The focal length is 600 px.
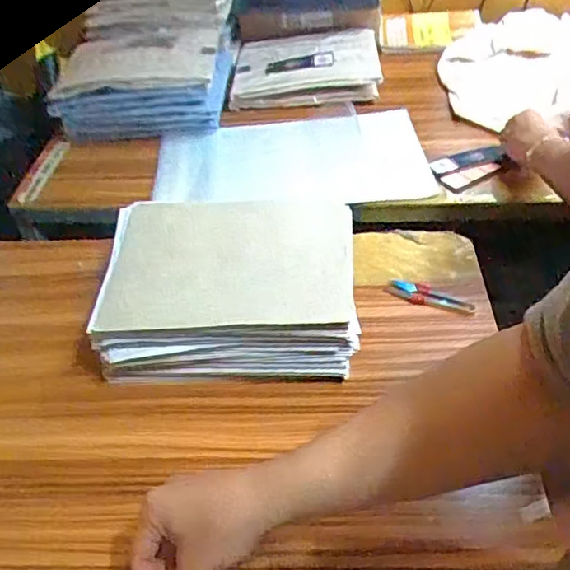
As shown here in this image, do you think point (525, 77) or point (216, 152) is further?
point (525, 77)

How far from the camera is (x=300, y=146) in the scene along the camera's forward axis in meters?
0.980

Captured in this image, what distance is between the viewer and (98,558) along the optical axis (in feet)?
1.636

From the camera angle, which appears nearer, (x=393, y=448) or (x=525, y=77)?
(x=393, y=448)

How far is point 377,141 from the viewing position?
1.015m

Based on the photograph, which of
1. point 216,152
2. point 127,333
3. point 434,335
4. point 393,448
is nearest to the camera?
point 393,448

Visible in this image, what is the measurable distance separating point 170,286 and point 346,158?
500 millimetres

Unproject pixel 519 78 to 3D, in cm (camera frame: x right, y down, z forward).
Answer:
(43.2, -38.0, 109.8)

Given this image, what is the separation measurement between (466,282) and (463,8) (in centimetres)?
76.9

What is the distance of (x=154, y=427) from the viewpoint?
1.915 ft

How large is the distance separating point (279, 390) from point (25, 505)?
256 mm

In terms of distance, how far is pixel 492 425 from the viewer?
400 millimetres

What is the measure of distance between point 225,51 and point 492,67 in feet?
1.585

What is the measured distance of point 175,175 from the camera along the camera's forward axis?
934 mm

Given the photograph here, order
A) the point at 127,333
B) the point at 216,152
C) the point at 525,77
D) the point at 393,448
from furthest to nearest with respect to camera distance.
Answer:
the point at 525,77 > the point at 216,152 > the point at 127,333 > the point at 393,448

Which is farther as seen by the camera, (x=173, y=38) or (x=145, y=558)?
(x=173, y=38)

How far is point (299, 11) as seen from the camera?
109.8 centimetres

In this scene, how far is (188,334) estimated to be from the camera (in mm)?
576

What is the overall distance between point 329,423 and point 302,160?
0.530 meters

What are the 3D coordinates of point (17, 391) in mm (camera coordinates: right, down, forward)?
(-280, 112, 625)

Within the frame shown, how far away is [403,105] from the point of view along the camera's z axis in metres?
1.013

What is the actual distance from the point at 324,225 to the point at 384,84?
453 mm

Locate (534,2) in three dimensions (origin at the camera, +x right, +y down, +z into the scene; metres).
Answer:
(0.533, -0.602, 1.272)
